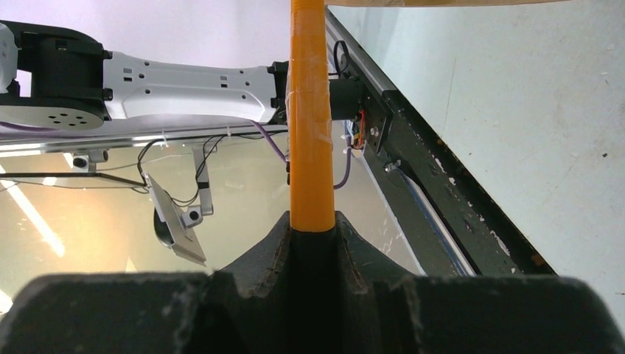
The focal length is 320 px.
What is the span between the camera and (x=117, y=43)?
25.16 inches

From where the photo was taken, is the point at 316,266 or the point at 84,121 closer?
the point at 316,266

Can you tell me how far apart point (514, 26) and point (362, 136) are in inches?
10.85

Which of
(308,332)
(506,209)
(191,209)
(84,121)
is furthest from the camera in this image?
(191,209)

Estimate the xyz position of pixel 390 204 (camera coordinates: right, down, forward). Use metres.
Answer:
(0.102, 0.037, 0.430)

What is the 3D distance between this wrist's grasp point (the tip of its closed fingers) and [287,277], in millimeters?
65

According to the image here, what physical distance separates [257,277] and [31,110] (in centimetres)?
36.8

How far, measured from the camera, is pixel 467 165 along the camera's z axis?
0.939ft

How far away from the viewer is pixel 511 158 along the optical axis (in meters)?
0.24

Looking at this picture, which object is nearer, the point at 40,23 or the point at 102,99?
the point at 102,99

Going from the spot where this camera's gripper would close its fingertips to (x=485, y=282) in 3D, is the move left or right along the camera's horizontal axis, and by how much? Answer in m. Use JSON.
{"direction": "right", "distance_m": 0.019}

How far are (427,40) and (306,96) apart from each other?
27.0 cm

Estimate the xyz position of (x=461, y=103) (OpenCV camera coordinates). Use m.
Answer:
(0.133, -0.067, 0.286)

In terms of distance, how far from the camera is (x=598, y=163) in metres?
0.18

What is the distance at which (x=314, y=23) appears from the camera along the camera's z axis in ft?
0.38

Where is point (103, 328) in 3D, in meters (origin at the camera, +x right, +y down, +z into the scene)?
(-0.021, 0.015, 0.032)

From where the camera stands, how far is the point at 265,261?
86mm

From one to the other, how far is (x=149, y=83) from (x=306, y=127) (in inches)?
12.74

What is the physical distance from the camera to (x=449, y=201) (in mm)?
314

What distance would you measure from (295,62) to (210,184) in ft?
2.75

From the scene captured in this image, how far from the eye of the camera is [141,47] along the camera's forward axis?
2.149ft

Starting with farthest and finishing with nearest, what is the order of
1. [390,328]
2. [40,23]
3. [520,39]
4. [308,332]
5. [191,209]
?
[191,209]
[40,23]
[520,39]
[308,332]
[390,328]

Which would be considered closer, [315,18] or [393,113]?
[315,18]

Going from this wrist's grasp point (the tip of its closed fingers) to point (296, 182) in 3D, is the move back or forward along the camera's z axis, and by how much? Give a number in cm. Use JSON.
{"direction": "back", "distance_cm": 4.4}

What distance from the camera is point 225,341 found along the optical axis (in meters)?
0.04

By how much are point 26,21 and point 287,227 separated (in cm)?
76.3

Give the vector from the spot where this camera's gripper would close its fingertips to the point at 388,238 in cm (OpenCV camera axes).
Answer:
(10.4, 6.9, 30.2)
